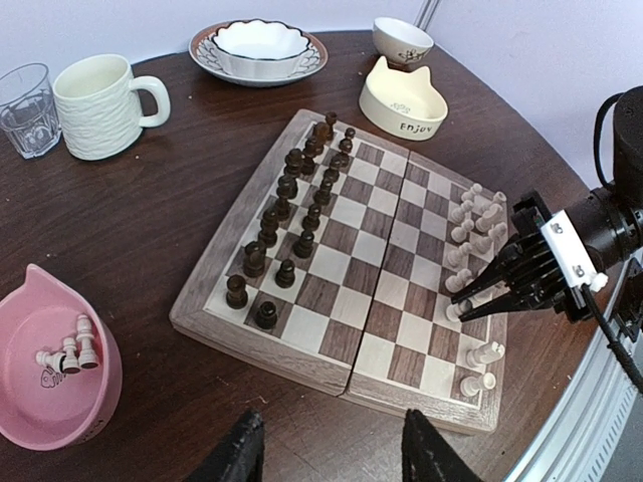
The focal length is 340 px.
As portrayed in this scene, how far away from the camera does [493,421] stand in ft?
0.81

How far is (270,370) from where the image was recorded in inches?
9.64

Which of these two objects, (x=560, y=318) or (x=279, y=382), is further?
(x=560, y=318)

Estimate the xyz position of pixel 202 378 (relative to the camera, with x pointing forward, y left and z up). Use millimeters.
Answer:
(238, 100, -99)

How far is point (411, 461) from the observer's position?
80 millimetres

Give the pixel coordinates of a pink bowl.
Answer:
(30,402)

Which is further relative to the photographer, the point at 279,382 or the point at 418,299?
the point at 418,299

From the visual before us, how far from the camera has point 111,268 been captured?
0.851 feet

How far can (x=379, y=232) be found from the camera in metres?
0.32

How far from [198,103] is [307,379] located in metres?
0.36

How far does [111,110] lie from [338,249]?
0.27m

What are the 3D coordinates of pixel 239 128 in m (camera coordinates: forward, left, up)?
(0.381, 0.110, 0.148)

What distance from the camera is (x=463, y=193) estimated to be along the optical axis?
0.37 metres

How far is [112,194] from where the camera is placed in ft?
0.97

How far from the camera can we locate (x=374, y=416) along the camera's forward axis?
9.99 inches

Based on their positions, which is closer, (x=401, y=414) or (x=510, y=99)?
(x=401, y=414)

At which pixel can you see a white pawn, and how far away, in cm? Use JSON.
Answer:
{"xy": [453, 312], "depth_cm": 28.6}

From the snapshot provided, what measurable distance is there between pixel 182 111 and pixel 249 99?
0.09m

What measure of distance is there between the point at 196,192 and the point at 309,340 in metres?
0.19
